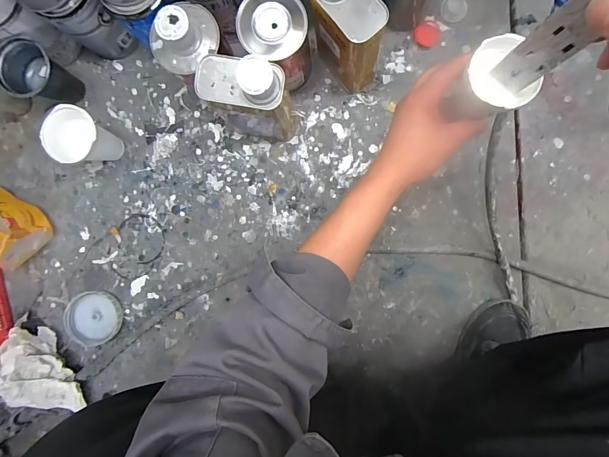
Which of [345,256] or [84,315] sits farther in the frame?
[84,315]

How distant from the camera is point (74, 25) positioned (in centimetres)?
54.4

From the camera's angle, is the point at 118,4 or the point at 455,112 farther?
the point at 118,4

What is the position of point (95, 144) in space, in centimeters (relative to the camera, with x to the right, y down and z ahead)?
(-33.1, -13.3, 56.0)

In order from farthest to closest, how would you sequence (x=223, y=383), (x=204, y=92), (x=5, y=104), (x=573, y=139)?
(x=5, y=104), (x=573, y=139), (x=204, y=92), (x=223, y=383)

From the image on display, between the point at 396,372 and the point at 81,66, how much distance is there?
0.820 m

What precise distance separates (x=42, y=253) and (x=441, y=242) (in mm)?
759

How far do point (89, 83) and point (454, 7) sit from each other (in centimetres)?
68.5

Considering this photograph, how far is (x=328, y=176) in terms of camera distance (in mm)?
626

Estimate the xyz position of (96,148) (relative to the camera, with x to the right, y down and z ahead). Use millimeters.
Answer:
(-333, -129, 566)

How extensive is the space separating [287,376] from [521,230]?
52.3 centimetres

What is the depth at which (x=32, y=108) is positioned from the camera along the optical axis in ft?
2.238

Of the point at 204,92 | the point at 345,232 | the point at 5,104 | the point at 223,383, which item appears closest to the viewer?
the point at 223,383

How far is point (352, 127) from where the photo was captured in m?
0.617

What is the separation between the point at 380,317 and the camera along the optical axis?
0.623m

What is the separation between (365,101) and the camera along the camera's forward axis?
611 mm

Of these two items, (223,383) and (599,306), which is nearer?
(223,383)

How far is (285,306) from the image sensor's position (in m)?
0.302

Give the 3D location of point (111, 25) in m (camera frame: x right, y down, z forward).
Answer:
(-0.317, -0.335, 0.580)

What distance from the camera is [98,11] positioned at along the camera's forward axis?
0.545 m

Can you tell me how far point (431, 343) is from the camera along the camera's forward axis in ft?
2.001

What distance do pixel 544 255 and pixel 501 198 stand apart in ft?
0.408

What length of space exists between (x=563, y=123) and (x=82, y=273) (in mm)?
932
